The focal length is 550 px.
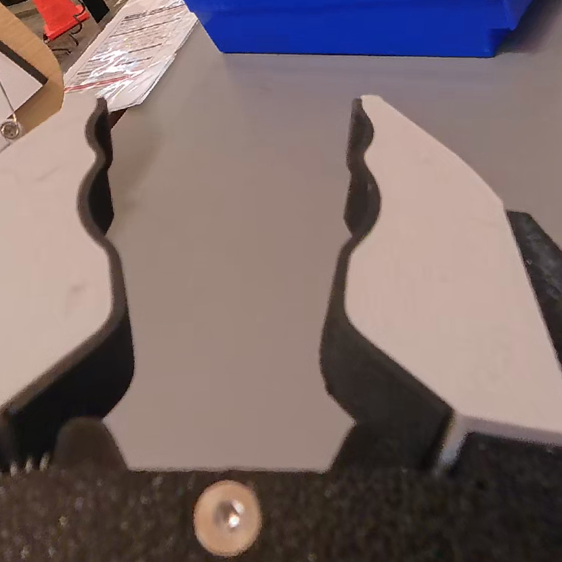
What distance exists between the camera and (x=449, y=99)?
1.116 feet

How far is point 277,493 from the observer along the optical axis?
5.7 cm

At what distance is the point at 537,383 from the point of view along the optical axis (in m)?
0.072

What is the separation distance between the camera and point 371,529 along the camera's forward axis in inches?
2.22

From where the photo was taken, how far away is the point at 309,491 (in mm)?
58

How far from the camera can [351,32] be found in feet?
1.264

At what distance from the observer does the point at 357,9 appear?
1.179 feet

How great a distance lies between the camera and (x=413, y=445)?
0.075 metres

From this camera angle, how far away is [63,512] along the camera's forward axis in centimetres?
5.5
